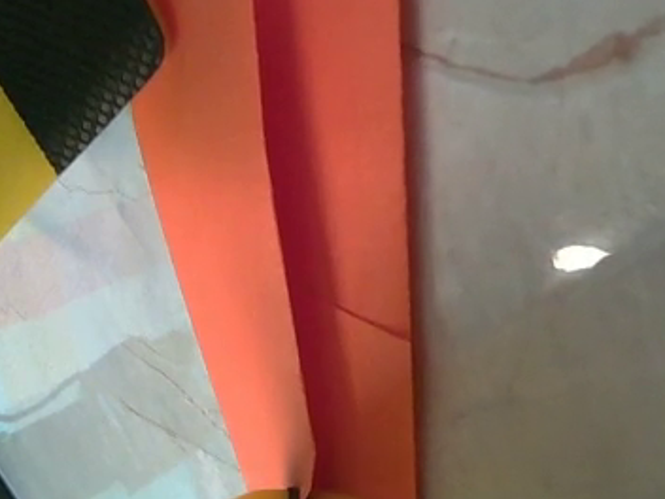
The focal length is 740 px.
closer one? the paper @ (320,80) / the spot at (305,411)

The paper @ (320,80).

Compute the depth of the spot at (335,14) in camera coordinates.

6.3 cm.

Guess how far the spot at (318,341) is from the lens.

8.1 cm.

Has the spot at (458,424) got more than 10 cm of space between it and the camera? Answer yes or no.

No.

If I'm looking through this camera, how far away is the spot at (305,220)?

7.6 cm.

